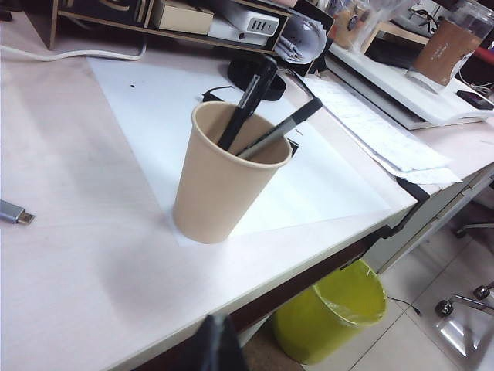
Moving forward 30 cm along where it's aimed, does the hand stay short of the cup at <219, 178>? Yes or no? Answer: No
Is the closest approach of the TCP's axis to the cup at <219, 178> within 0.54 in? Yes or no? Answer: No
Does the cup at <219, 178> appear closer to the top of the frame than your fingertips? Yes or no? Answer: Yes
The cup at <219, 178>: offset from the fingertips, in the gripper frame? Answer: Left 1.5 cm / down 3.1 cm / forward 14.4 cm
